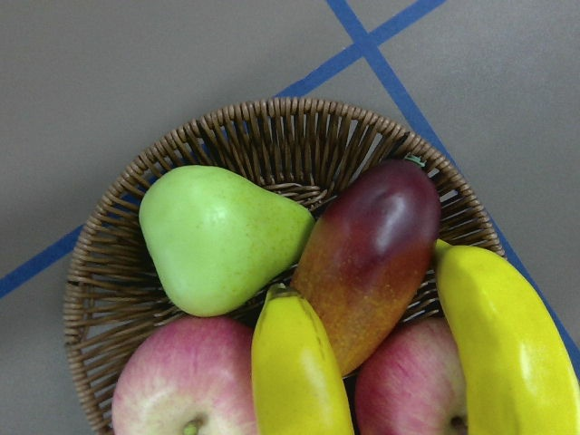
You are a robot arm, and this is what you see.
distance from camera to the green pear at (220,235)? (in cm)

I'd estimate 18.9 centimetres.

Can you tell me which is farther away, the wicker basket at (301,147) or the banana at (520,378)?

The more distant is the wicker basket.

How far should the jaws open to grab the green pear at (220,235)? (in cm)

Looks like 7.4 centimetres.

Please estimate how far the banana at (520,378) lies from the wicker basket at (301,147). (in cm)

Roughly 15.2 centimetres.

